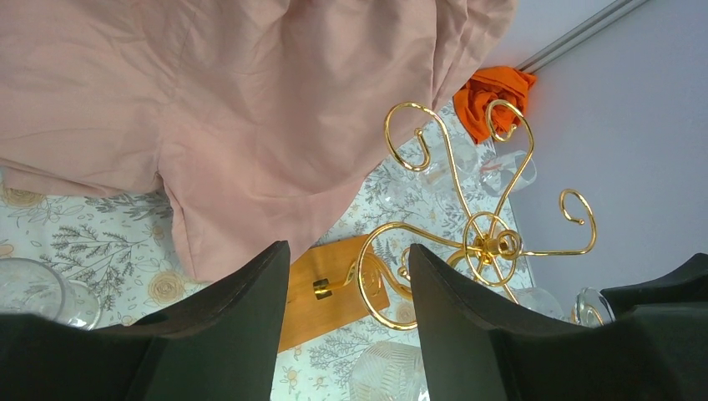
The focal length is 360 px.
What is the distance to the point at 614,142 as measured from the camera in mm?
727

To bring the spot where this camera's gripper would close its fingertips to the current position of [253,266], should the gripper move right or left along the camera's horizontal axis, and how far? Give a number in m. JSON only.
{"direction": "left", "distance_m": 0.030}

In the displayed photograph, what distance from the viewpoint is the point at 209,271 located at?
0.407 m

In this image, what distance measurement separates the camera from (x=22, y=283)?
20.8 centimetres

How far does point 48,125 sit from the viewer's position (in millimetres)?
331

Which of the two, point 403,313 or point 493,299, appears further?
point 403,313

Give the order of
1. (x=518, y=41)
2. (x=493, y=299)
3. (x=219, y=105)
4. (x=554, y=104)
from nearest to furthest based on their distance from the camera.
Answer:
1. (x=493, y=299)
2. (x=219, y=105)
3. (x=518, y=41)
4. (x=554, y=104)

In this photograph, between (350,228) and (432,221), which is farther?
(432,221)

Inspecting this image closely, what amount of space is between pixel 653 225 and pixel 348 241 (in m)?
0.592

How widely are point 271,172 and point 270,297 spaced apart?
365 mm

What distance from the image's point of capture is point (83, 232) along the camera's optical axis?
0.404 meters

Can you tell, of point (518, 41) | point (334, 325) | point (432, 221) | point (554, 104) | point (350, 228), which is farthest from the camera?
point (554, 104)

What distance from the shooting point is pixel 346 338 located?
21.06 inches

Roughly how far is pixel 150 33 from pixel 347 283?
38.6 centimetres

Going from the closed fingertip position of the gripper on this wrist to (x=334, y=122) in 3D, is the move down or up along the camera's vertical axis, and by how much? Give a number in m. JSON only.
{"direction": "up", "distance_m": 0.098}

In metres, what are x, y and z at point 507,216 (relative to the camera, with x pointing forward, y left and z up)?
(0.838, -0.355, -0.029)

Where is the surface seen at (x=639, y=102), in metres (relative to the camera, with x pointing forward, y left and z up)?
(0.687, -0.551, 0.197)

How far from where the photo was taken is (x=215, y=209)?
1.355 ft

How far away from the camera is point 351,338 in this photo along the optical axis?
539mm

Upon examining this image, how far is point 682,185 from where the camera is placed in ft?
2.099

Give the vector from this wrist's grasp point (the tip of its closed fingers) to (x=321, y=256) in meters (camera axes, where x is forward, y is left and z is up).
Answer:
(0.379, 0.048, -0.057)

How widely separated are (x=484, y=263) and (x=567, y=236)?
26.01 inches

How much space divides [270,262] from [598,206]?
0.840m

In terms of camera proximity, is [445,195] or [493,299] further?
[445,195]

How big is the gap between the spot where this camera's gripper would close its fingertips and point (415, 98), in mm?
216

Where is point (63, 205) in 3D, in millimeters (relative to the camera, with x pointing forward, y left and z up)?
(400, 330, -2)

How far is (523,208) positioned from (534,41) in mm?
388
